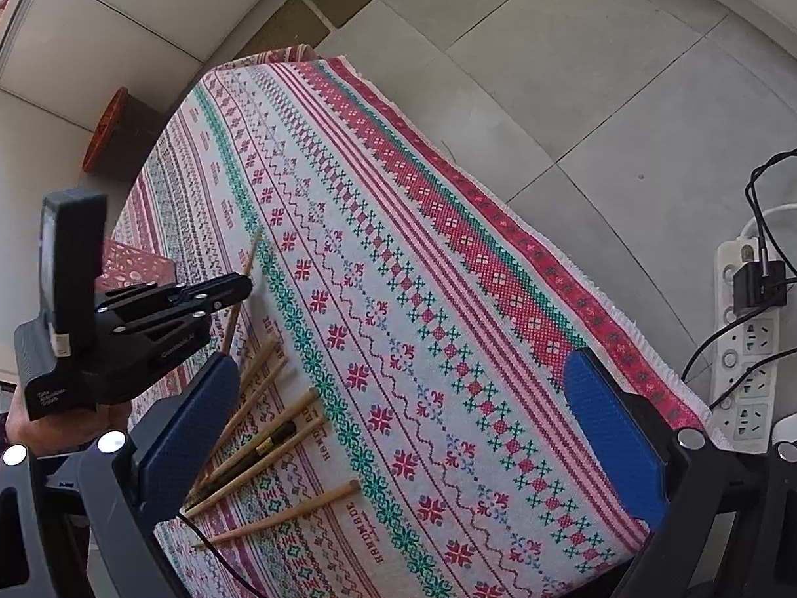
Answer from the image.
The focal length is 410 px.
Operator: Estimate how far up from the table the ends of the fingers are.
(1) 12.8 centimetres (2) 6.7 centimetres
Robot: 2
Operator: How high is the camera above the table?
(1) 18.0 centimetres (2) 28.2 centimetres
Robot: 1
